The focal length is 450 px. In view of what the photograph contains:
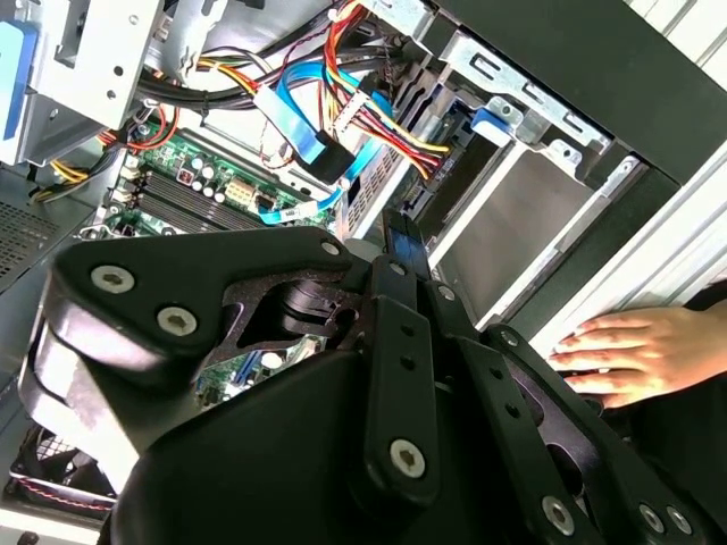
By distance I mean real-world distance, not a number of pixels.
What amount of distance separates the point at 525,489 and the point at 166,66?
0.938ft

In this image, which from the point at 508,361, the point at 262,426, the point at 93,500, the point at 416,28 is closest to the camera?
the point at 262,426

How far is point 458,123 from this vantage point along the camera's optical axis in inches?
7.83

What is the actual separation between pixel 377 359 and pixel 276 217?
242mm

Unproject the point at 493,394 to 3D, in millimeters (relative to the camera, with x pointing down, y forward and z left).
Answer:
(24, 87, -25)

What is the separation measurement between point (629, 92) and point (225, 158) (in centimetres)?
26.8

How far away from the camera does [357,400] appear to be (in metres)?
0.078

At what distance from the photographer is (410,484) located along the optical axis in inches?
2.40

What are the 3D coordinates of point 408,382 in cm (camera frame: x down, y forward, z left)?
(2.0, 8.0, -0.8)

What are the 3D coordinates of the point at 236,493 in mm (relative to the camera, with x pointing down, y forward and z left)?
(28, 57, 16)

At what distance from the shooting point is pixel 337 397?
0.079 m

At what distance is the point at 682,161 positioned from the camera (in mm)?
188

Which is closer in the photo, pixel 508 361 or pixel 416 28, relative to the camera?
pixel 508 361

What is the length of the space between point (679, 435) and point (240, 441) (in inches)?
25.39

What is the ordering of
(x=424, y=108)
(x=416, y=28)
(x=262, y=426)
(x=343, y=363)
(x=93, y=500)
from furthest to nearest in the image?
(x=93, y=500), (x=424, y=108), (x=416, y=28), (x=343, y=363), (x=262, y=426)

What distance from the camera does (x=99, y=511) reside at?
32.0 cm

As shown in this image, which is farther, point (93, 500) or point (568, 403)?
point (93, 500)

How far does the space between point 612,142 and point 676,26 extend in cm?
21.8

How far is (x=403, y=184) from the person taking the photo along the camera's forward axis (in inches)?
8.74

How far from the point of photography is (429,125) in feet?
0.662

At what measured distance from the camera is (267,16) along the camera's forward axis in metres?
0.302

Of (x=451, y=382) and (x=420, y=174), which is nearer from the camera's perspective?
(x=451, y=382)

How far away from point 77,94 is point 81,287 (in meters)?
0.147
